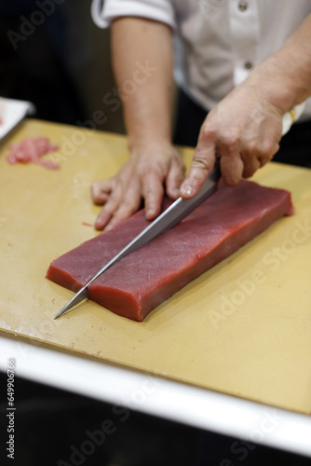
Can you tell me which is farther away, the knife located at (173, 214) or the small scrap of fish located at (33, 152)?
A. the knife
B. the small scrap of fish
B. the small scrap of fish
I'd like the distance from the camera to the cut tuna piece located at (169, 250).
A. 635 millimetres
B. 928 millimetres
B. 928 millimetres
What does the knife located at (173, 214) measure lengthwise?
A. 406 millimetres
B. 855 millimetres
A. 406 millimetres
